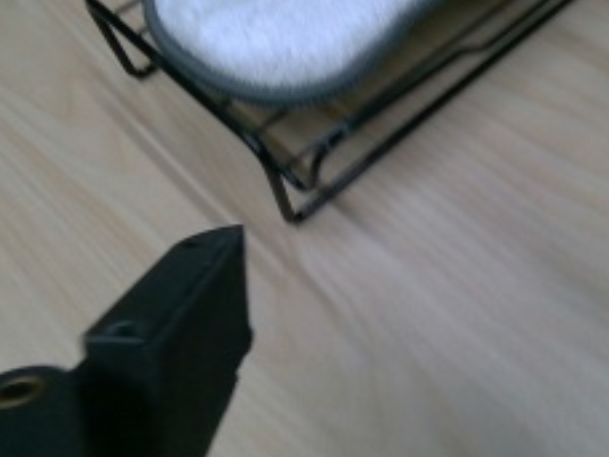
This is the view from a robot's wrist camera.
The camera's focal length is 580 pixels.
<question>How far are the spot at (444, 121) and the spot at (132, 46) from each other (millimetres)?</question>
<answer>It's about 144mm.</answer>
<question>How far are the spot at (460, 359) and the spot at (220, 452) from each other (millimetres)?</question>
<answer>It's about 77mm.</answer>
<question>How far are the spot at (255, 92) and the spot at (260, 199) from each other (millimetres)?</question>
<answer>It's about 48mm.</answer>
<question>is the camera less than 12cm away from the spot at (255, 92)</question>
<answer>No</answer>
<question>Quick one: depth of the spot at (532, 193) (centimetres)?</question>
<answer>It's about 20.1cm away.</answer>
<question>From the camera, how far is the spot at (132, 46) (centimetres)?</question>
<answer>It's roughly 26.9cm from the lens.</answer>
